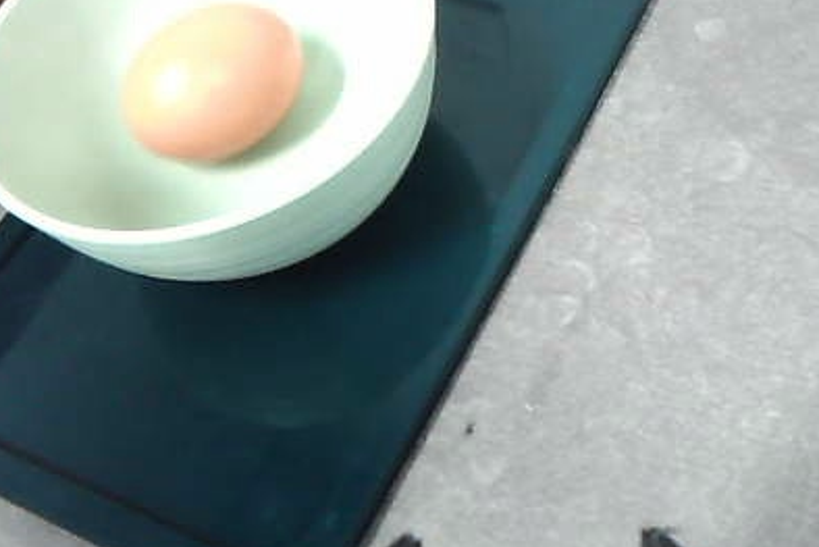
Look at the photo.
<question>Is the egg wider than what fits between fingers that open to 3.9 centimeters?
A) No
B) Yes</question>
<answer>B)</answer>
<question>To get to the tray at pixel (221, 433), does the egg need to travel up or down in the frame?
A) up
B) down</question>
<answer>B)</answer>
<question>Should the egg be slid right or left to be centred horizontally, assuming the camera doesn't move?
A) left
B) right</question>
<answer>B)</answer>
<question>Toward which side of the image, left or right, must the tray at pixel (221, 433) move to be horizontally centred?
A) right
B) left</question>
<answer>A)</answer>
